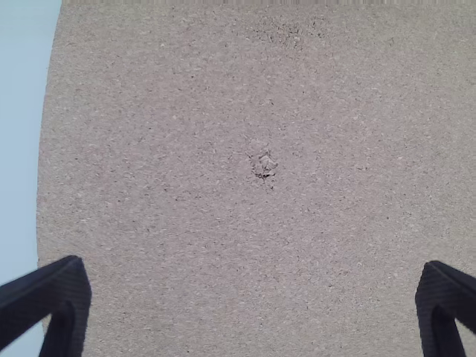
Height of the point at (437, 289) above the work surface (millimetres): 122
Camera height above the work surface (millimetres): 202
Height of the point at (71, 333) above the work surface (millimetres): 115
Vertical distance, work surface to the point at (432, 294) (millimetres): 119
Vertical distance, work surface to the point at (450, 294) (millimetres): 129
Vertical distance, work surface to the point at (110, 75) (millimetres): 0
